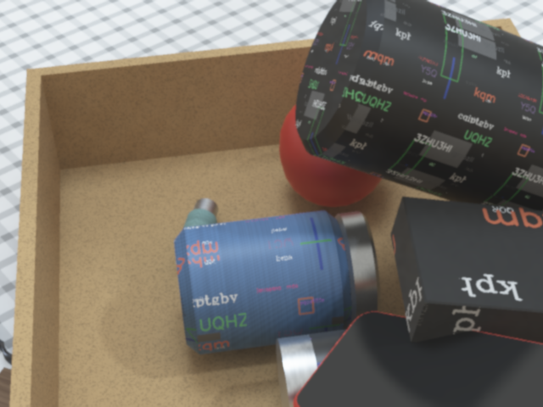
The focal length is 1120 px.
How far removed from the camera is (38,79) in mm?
667

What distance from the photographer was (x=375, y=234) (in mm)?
658

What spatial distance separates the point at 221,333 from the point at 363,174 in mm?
140

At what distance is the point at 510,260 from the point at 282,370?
119mm

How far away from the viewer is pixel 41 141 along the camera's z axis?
632 mm

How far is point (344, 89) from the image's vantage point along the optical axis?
19.99 inches

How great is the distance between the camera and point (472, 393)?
18.32 inches

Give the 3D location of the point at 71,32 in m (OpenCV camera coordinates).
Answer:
(-0.151, -0.129, 0.851)

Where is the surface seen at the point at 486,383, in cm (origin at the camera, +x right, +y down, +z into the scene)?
(9.0, 7.6, 46.8)

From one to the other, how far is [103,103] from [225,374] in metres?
0.20

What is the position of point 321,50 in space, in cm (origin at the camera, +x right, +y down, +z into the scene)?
(2.5, -7.6, 55.5)

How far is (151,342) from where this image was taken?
0.60 m

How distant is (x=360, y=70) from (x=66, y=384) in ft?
0.74

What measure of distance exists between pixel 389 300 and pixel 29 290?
0.20 m

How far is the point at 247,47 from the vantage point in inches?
26.97

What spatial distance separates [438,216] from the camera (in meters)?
0.53

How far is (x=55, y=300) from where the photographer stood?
61.0 centimetres

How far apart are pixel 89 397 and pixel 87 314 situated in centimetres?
6.0
